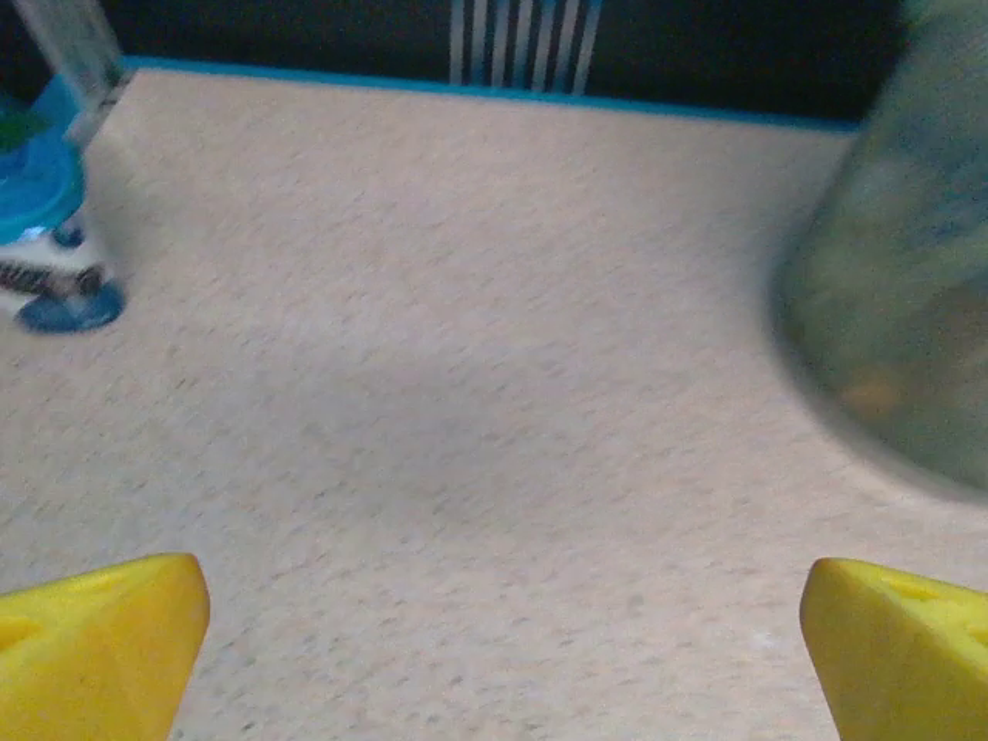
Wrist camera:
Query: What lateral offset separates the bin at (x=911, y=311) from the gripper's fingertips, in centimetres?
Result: 19.9 right
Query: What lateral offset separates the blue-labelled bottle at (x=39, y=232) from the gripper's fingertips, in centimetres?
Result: 22.5 left
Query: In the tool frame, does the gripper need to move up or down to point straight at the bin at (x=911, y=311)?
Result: down
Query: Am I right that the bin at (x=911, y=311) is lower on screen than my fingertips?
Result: No
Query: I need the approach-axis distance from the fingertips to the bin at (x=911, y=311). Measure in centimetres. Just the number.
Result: 20.9
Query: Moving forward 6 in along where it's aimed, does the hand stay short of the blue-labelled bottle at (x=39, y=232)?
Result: Yes
